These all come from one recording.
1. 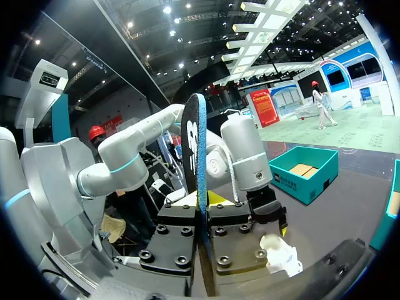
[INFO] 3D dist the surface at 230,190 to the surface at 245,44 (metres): 7.0
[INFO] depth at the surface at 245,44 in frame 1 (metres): 5.0
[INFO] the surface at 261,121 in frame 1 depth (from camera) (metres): 6.9
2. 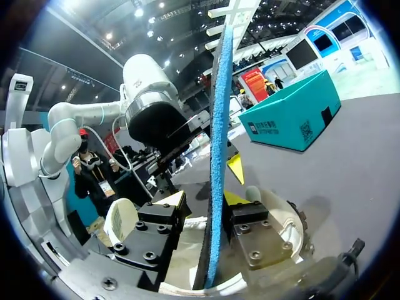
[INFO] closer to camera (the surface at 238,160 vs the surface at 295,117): surface at 238,160
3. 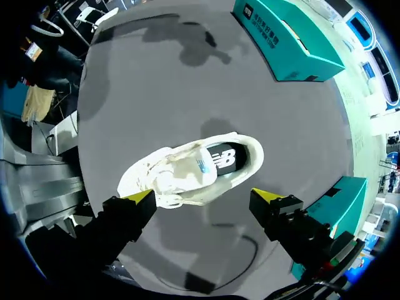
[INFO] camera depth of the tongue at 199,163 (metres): 0.2
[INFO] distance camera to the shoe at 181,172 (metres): 0.2
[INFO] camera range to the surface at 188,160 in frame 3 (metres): 0.2
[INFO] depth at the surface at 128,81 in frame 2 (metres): 0.2
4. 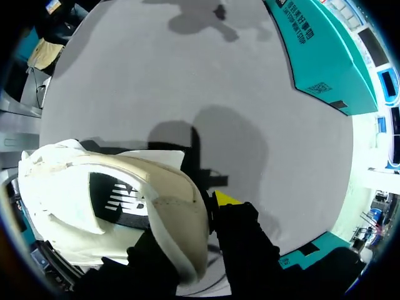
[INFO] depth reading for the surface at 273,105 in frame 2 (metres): 0.3
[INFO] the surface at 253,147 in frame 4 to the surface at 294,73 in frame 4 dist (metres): 0.2
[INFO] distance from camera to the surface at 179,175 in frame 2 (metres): 0.9
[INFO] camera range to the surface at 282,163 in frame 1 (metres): 0.8
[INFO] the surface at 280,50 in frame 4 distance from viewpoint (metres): 0.2
